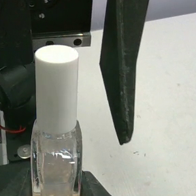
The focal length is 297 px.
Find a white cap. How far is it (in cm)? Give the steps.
Position in the image: (56, 88)
Edge pixels: (57, 45), (57, 133)
Apparent size = 133 - 45 = 88 px
Actual size ~ 3.2 cm
Depth = focal length * actual size / apparent size = 297 * 3.2 / 88 = 10.8 cm
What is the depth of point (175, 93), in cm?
59.1
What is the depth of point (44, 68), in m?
0.098
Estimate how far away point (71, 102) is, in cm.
10.7
